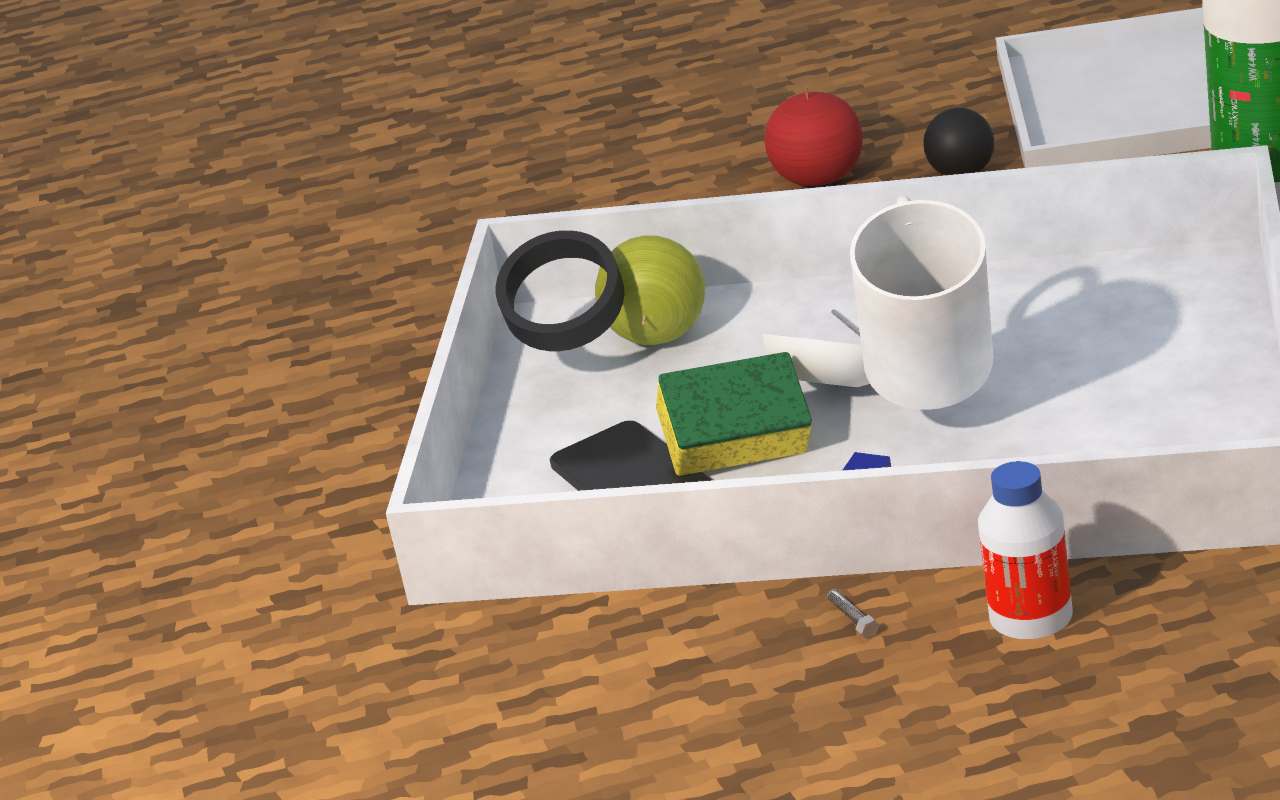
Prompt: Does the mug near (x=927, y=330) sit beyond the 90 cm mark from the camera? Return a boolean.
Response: True

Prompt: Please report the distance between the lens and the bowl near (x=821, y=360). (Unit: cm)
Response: Approx. 196 cm.

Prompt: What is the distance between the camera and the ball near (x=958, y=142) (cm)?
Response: Approx. 223 cm.

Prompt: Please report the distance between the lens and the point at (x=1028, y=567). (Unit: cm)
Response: Approx. 172 cm.

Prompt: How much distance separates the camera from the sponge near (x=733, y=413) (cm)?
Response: Approx. 193 cm.

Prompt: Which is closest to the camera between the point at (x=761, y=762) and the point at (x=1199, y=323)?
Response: The point at (x=761, y=762).

